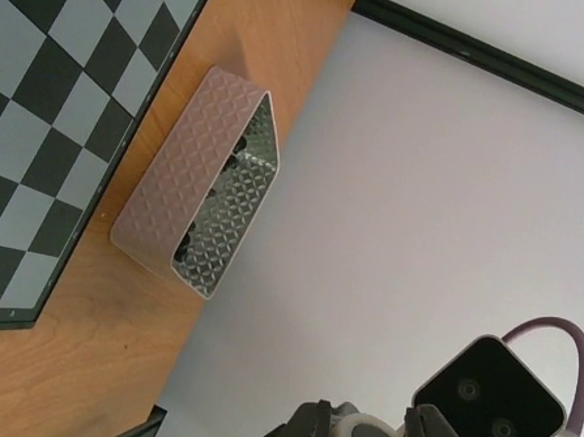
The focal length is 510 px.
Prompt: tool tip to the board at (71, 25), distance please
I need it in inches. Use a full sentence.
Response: The gap from the gripper tips to the board at (71, 25) is around 9.3 inches.

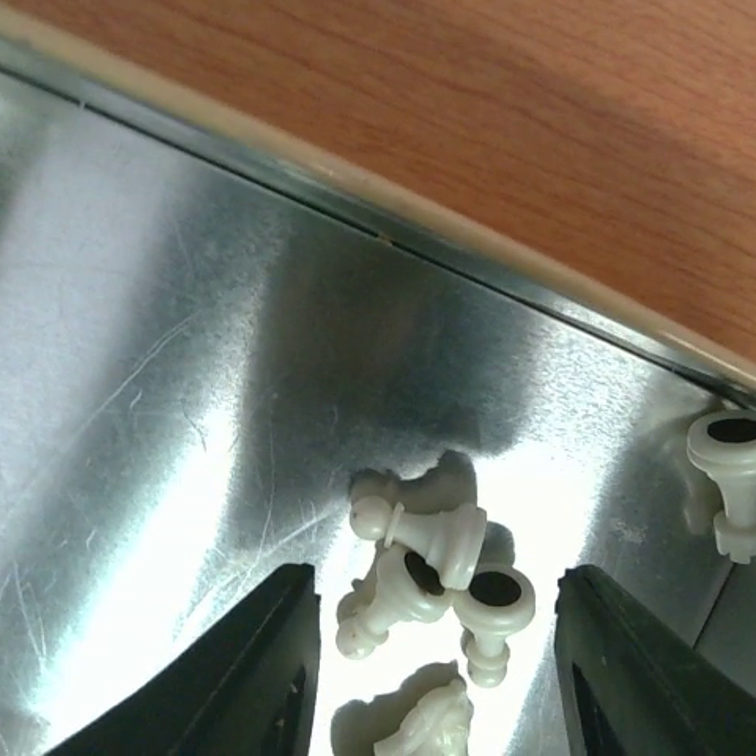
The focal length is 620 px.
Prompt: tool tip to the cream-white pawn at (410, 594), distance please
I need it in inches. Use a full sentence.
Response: The gap from the gripper tips to the cream-white pawn at (410, 594) is around 0.8 inches.

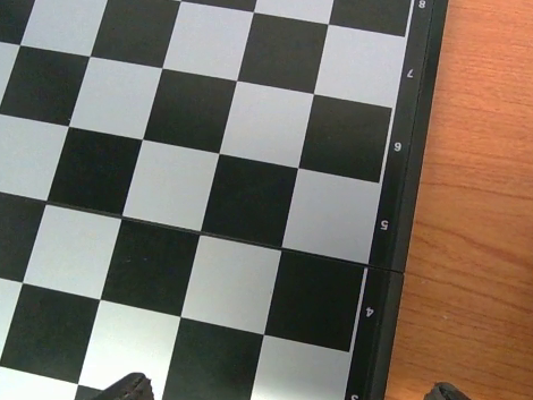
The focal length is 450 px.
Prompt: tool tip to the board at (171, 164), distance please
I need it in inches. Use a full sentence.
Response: The gap from the gripper tips to the board at (171, 164) is around 4.4 inches.

